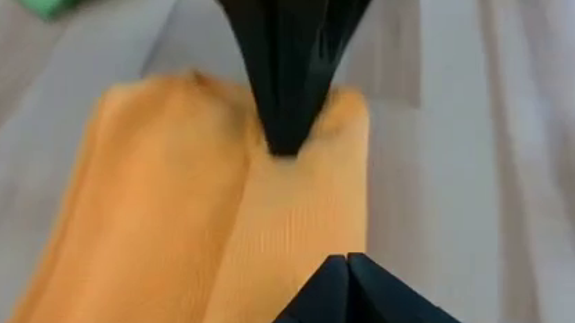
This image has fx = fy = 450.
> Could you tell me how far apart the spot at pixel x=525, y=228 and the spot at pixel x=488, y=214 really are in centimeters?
About 1.6cm apart.
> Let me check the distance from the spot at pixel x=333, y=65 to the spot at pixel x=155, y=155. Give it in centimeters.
Close to 8.1cm.
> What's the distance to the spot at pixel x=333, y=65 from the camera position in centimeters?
I'd say 18.3cm.
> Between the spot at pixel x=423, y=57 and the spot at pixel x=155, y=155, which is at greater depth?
The spot at pixel x=423, y=57 is further away.
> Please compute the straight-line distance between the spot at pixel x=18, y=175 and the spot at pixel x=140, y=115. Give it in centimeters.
The distance is about 5.2cm.
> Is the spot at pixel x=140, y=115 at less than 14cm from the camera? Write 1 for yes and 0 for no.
0
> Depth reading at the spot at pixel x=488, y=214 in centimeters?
The spot at pixel x=488, y=214 sits about 18.5cm away.
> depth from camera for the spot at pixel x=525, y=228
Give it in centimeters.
Roughly 18.2cm.
